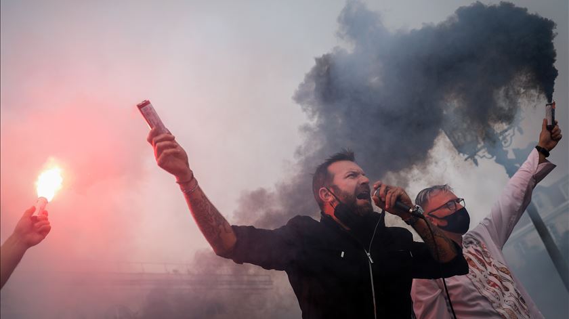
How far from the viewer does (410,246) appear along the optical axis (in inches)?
109

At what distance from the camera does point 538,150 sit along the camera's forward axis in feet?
12.1

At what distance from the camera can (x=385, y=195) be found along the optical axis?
234 centimetres

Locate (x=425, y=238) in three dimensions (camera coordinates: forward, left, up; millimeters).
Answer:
(2561, -1059, -589)

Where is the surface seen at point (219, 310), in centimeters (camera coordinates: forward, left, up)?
(1036, 198, -458)

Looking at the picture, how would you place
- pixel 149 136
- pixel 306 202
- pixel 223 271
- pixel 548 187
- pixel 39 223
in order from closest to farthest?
pixel 149 136 → pixel 39 223 → pixel 306 202 → pixel 223 271 → pixel 548 187

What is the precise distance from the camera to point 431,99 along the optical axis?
7727 mm

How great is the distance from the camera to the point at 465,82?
7676 millimetres

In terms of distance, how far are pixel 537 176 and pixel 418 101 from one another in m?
4.26

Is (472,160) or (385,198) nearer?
(385,198)

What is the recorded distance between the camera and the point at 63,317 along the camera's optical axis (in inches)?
323

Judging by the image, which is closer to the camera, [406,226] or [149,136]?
[149,136]

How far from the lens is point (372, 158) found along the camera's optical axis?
731 centimetres

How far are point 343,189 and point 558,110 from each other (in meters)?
6.16

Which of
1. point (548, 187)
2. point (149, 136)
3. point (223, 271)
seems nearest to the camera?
point (149, 136)

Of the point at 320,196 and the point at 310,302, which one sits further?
the point at 320,196

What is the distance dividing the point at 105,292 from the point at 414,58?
929 centimetres

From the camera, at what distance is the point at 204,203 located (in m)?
2.13

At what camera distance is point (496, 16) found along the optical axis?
6973 mm

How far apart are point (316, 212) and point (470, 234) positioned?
3.91 metres

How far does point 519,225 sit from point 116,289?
24458 mm

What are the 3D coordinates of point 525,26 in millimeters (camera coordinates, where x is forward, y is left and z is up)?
(6918, -4890, 2702)

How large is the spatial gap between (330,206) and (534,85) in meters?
6.36
